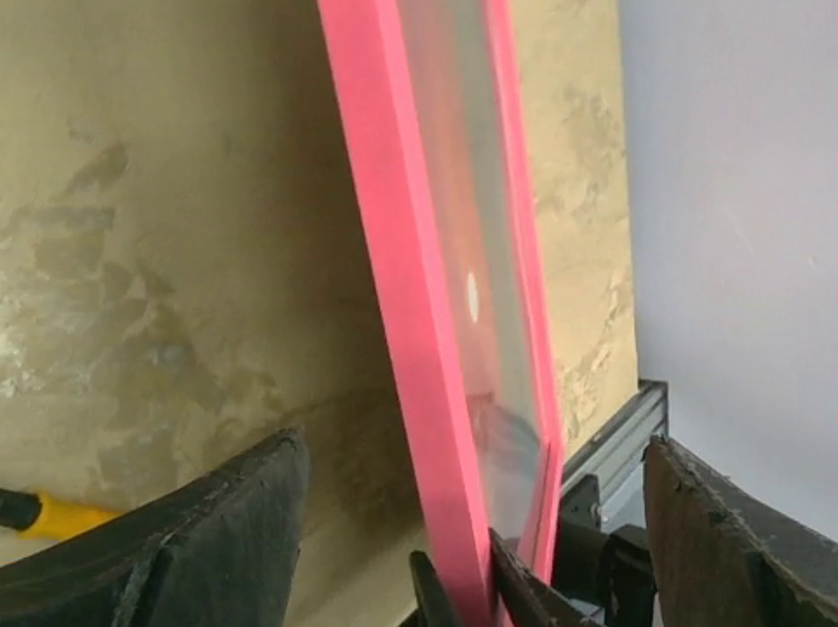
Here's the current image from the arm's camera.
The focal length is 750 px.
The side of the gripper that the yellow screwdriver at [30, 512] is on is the left.
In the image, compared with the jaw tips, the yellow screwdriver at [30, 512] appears lower.
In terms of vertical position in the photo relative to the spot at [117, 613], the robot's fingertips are further up.
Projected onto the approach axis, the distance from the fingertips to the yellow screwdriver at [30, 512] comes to 56 mm.
